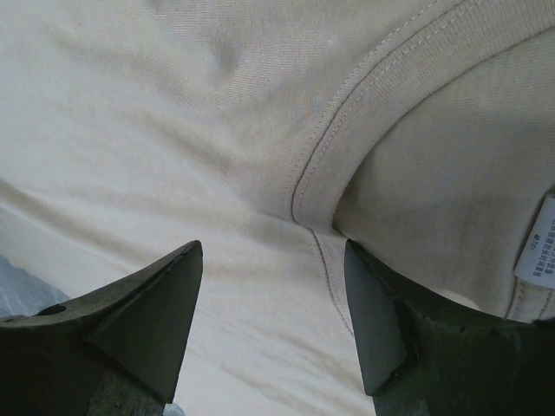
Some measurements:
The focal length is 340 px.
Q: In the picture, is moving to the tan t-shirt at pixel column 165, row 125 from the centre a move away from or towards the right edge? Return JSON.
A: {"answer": "away from"}
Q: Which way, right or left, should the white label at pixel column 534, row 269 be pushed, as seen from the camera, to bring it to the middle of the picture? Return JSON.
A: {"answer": "left"}
